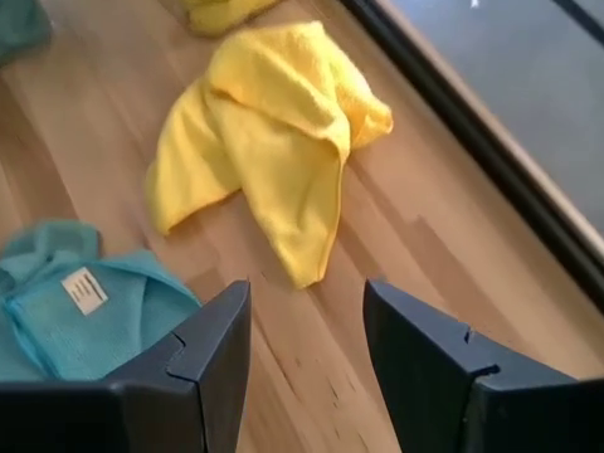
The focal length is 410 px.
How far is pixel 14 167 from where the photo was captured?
0.34 metres

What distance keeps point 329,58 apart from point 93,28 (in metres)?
0.24

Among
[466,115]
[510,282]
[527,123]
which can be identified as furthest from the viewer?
[527,123]

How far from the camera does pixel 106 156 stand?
1.152 ft

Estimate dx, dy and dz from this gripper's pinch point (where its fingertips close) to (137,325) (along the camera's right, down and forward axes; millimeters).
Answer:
(-121, 52, 174)

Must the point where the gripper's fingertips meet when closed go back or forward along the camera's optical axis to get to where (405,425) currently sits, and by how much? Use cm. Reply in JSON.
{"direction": "back", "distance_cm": 2.7}

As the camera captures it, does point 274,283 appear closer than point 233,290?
No

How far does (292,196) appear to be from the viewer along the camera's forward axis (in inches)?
13.18

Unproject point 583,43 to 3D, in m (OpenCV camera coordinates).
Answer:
(1.013, -0.663, 1.531)

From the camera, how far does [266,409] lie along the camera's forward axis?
28.9 cm

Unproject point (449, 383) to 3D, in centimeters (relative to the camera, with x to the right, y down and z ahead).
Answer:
(2.3, 2.5, 6.6)

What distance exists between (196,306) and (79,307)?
8.4cm

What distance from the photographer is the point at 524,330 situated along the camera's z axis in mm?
316

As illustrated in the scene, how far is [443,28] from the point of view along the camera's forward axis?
1532 millimetres

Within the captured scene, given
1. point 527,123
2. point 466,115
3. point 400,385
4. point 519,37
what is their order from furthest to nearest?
point 519,37, point 527,123, point 466,115, point 400,385

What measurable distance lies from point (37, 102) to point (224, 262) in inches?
9.55

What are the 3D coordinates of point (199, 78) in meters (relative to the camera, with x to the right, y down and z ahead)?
(-0.093, -0.133, 0.361)

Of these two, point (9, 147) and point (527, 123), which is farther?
point (527, 123)

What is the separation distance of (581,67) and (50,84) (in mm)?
1712

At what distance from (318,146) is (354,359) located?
0.548ft

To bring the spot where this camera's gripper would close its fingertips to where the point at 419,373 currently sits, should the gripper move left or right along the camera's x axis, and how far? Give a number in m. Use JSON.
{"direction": "right", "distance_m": 0.018}

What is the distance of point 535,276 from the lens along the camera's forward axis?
13.03 inches

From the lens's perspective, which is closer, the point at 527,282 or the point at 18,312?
the point at 18,312

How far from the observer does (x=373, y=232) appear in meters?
0.34

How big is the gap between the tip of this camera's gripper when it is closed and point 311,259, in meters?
0.21

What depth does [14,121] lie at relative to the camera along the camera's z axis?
36.0cm

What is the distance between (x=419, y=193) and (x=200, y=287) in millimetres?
197
